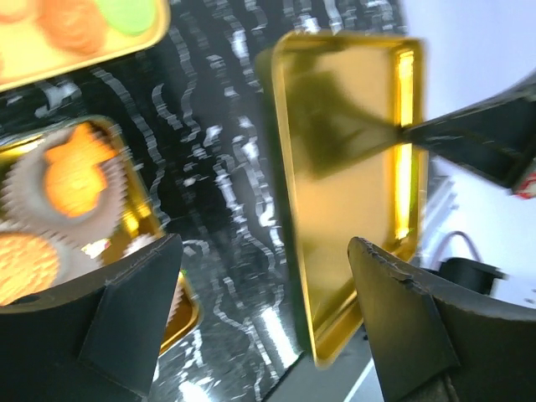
- After a vertical flip (top swapped with bottom), which half of the image would the orange cookie at pixel column 73, row 24 be in, right or left?
= left
- Where should a highlight box go to cover the orange cookie at pixel column 73, row 24, left or right?
= left
- If the image were flipped top to bottom before planning, on which side, left or right, would the orange tray at pixel column 30, row 60 appear?
= left
